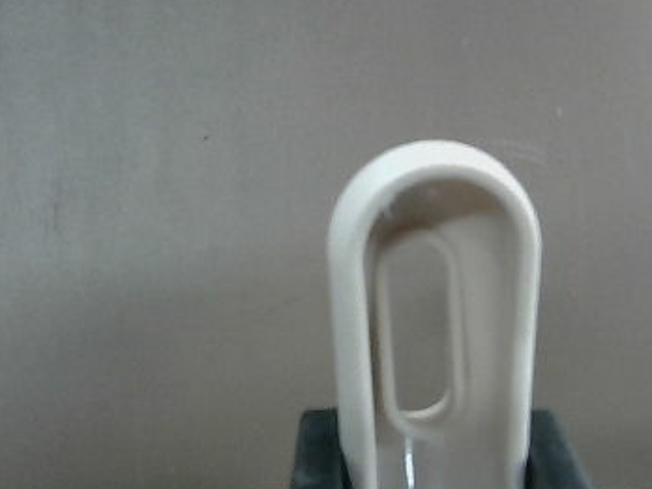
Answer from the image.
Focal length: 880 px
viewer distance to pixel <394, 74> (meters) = 0.232
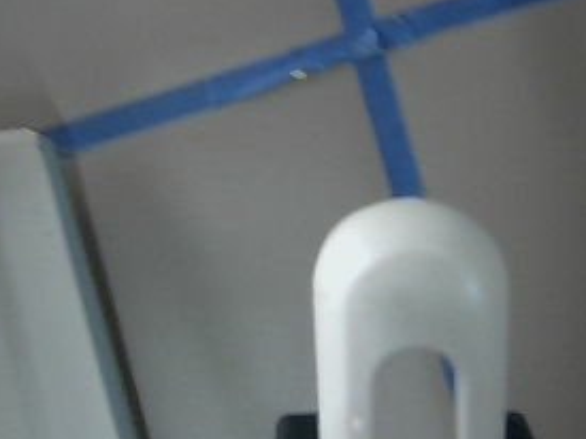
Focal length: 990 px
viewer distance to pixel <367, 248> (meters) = 0.136
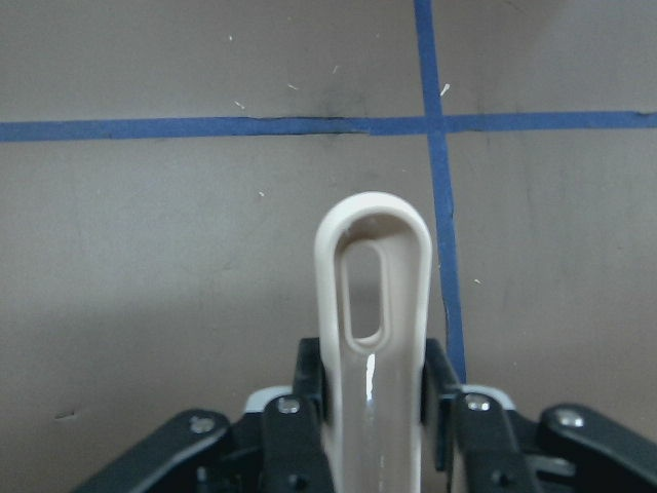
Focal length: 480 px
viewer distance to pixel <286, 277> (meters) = 0.245
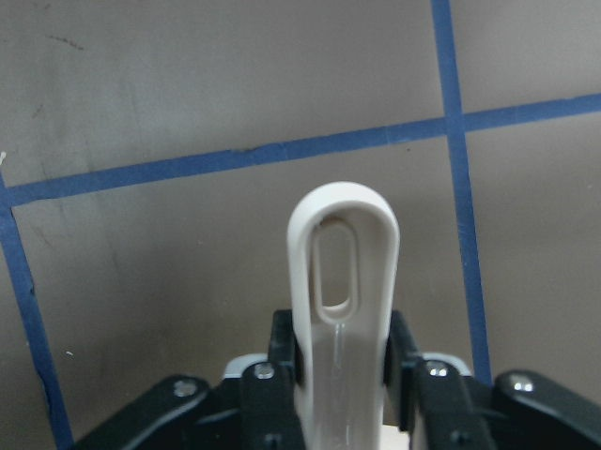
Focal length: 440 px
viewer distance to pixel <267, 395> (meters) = 0.099
